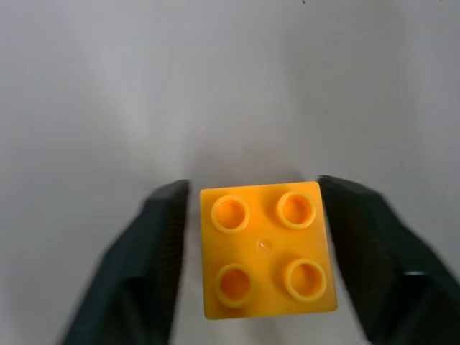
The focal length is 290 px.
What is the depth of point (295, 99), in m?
0.12
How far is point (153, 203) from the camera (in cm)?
8.5
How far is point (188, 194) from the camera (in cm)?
10.3
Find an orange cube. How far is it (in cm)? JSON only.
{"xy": [267, 267], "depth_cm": 7.5}
